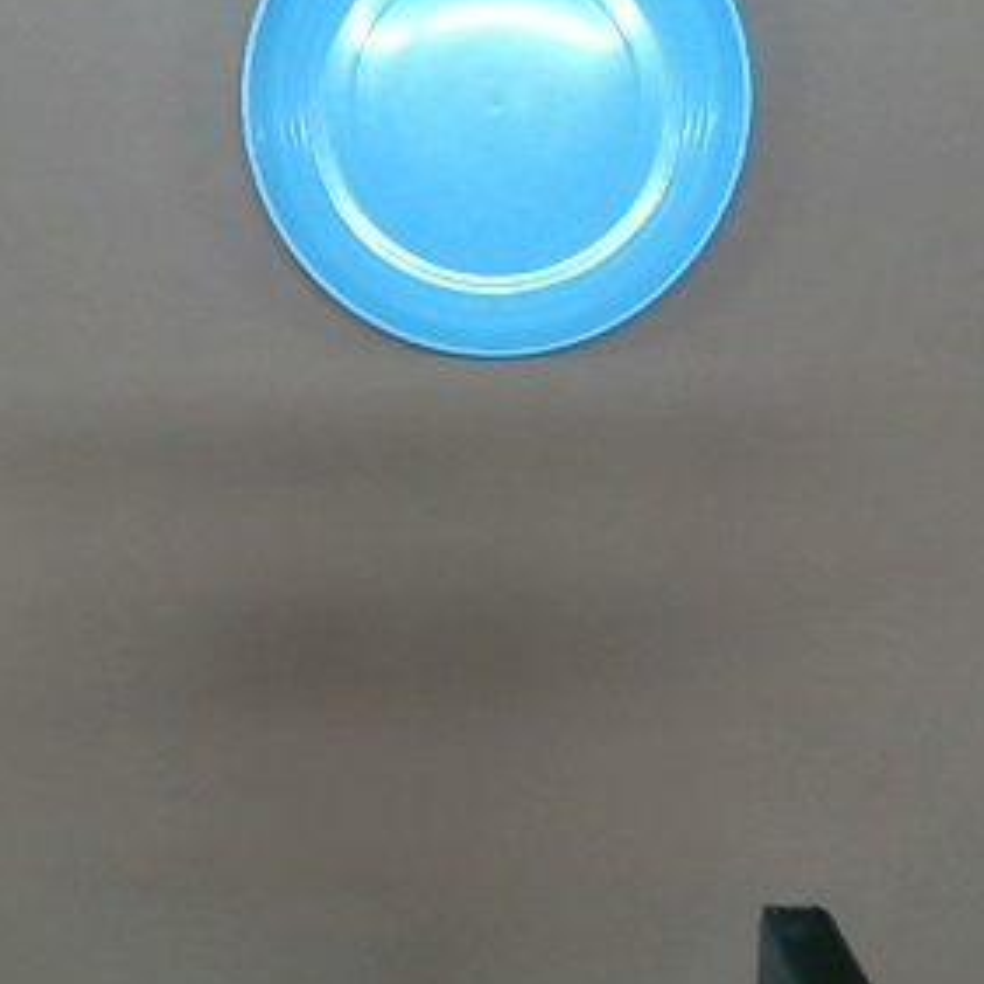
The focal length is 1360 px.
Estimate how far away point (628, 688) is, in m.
0.600
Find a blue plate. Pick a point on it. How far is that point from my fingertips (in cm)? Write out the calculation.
Where the fingertips would meet: at (363, 938), depth ≈ 16.4 cm
Blue plate: at (495, 68), depth ≈ 54.2 cm
Forward = object depth - fingertip depth = 54.2 - 16.4 = 37.8 cm
Right of the fingertips ≈ 2.9 cm
Down from the fingertips ≈ -20.5 cm
Straight-line distance = sqrt(forward^2 + right^2 + down^2) = sqrt(37.8^2 + 2.9^2 + (-20.5)^2) = 43.1 cm
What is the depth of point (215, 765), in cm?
60.5
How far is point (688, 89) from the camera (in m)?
0.539
